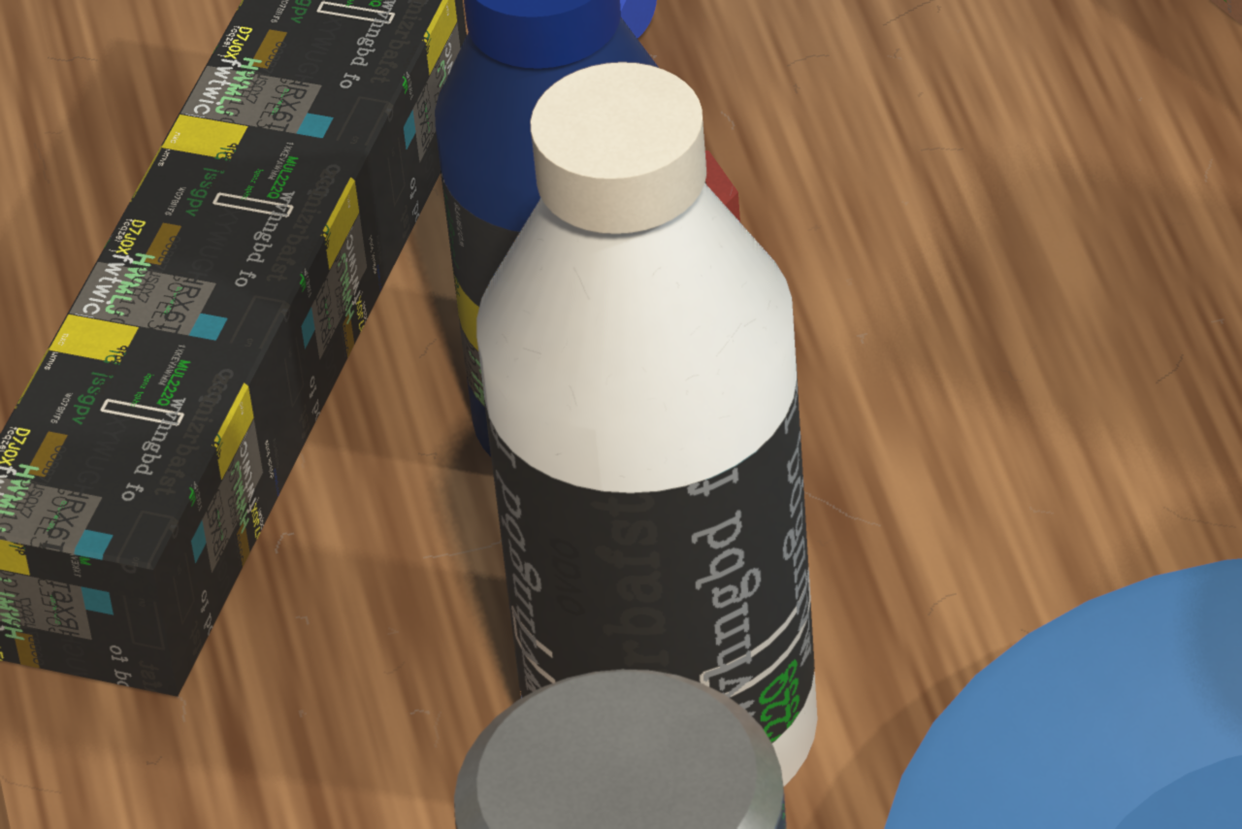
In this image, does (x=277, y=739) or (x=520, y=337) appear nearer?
(x=520, y=337)

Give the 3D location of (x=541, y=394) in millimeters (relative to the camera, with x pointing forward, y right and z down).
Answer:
(915, -14, -4)

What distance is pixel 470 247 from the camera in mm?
1019

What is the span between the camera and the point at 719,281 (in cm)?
91.1

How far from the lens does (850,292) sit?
1.091 metres

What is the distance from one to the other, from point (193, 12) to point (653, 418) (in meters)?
0.292

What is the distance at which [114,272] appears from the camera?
1.054m

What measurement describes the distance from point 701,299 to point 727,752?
11.1 centimetres

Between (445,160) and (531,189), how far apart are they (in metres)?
0.022

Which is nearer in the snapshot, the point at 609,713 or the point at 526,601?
the point at 609,713

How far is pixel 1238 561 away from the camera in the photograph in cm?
100.3

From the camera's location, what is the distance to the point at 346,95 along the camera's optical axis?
108.7 cm

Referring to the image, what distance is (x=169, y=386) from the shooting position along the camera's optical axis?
103.0 centimetres

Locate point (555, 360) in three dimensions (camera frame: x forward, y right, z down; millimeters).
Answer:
(912, -12, -10)

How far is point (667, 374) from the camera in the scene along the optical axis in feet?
2.983

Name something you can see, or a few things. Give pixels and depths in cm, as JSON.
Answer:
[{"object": "bottle", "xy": [647, 415], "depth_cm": 91.1}]

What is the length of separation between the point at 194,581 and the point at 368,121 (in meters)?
0.117

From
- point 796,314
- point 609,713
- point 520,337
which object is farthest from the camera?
point 796,314
